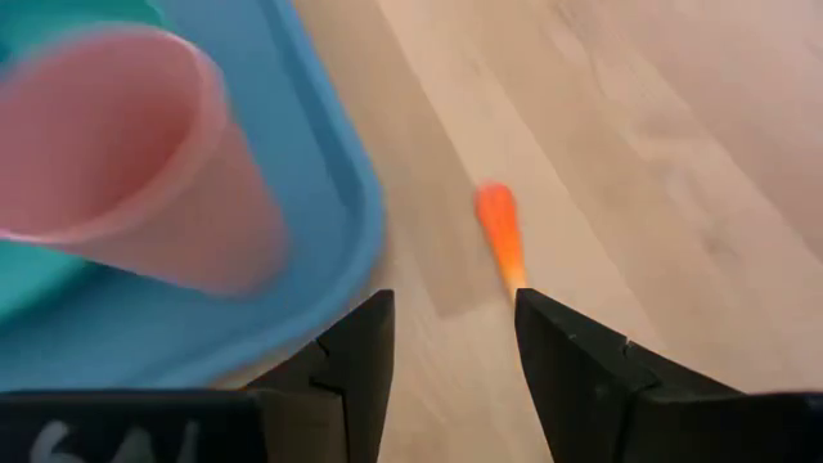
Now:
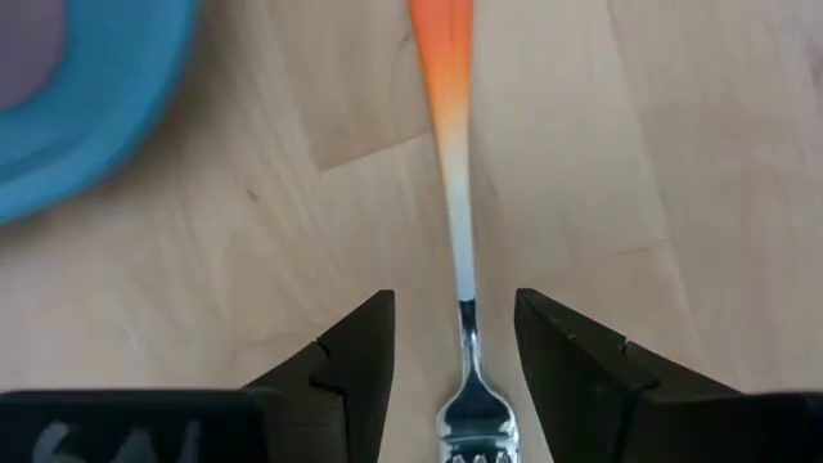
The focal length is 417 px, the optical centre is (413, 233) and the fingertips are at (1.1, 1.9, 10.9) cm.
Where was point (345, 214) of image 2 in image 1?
[459, 348]
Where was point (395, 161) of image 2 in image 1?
[487, 316]
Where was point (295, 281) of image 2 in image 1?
[427, 396]
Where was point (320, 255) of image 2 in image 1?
[444, 377]
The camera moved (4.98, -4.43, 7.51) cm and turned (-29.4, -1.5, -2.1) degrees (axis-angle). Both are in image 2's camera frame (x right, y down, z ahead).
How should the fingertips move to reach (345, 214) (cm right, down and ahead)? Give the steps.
Match in image 1: (459, 348)
Lens distortion: small
Without the rotation = (459, 348) rotated by (29.4, 1.5, 2.1) degrees = (470, 131)
Disparity in x = 470 - 345 = 125 px
Pixels from centre = 470 - 413 = 57 px
Depth = (focal length * move right - pixels from centre * move ahead) / disparity = (417 * 4.98 - 57 * 7.51) / 125 = (2076.66 - 428.07) / 125 = 1648.59 / 125 = 13.2 cm
Right of the camera = (x - centre x) * depth / focal length = (345 - 413) * 13.2 / 417 = -2.2 cm
Down from the camera = (y - centre y) * depth / focal length = (214 - 233) * 13.2 / 417 = -0.6 cm
Offset = (right, down, depth) - fingertips = (-2.2, -0.6, 13.2) - (1.1, 1.9, 10.9) = (-3.3, -2.5, 2.3) cm
Is that point where the fingertips would close? no
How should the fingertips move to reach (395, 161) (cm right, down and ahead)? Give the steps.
Match in image 1: (487, 316)
Lens distortion: small
Without the rotation = (487, 316) rotated by (29.4, 1.5, 2.1) degrees = (502, 99)
Disparity in x = 502 - 395 = 107 px
Pixels from centre = 502 - 413 = 89 px
Depth = (focal length * move right - pixels from centre * move ahead) / disparity = (417 * 4.98 - 89 * 7.51) / 107 = (2076.66 - 668.39) / 107 = 1408.27 / 107 = 13.2 cm
Right of the camera = (x - centre x) * depth / focal length = (395 - 413) * 13.2 / 417 = -0.6 cm
Down from the camera = (y - centre y) * depth / focal length = (161 - 233) * 13.2 / 417 = -2.3 cm
Offset = (right, down, depth) - fingertips = (-0.6, -2.3, 13.2) - (1.1, 1.9, 10.9) = (-1.7, -4.2, 2.3) cm
Is that point where the fingertips would close? no
